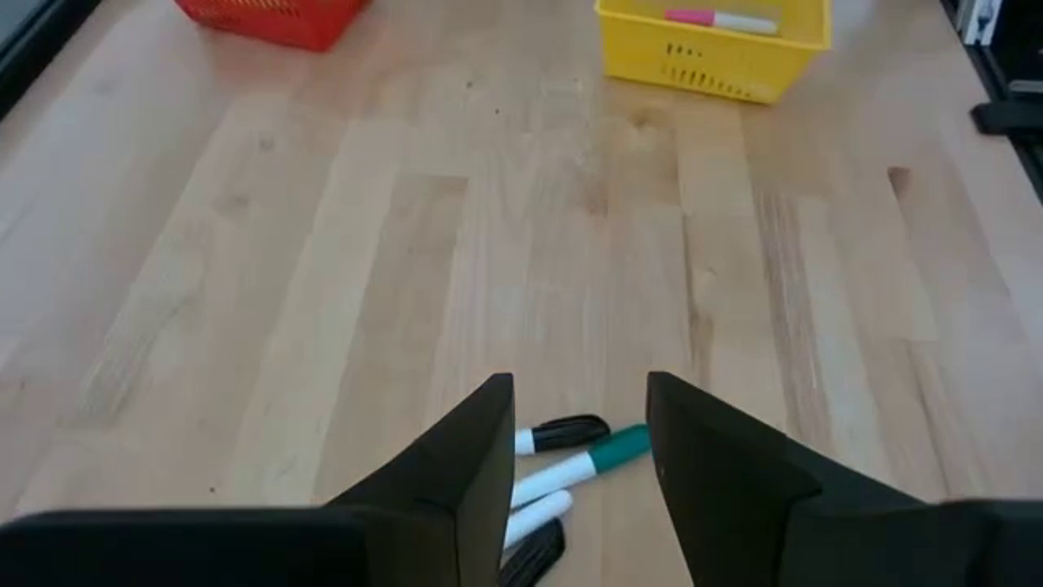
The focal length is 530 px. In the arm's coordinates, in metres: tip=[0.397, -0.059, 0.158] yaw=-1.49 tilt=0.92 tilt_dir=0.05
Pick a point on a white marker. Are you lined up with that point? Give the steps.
White marker: at (551, 506)
Where the gripper would land if it went straight down: (539, 522)
Offset right in the image ≈ 0.006 m
Offset up in the image ≈ 0.008 m
Image right, in the arm's axes = (cos(yaw), sin(yaw)) = (cos(-1.49), sin(-1.49)) = (0.081, -0.997)
Image up, in the arm's axes = (-sin(yaw), cos(yaw)) = (0.997, 0.081)
Move = offset right × image right + offset up × image up = 0.006 × (0.081, -0.997) + 0.008 × (0.997, 0.081) = (0.008, -0.005) m
Target = tip + move = (0.397, -0.059) + (0.008, -0.005) = (0.405, -0.064) m
Distance to move = √(0.008² + (-0.005)²) = 0.009 m
Lined up (within 0.02 m)? 0.009 < 0.02, so yes
